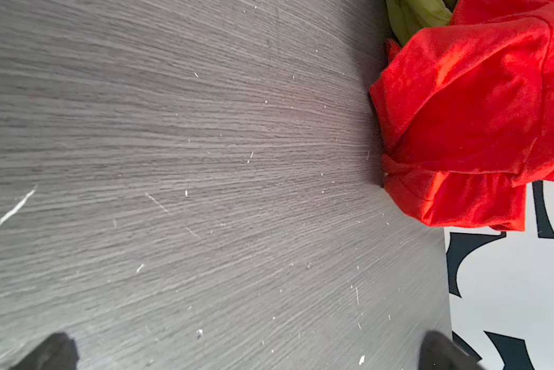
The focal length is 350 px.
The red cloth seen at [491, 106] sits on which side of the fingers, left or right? right
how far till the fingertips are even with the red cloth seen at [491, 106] around 9.9 in
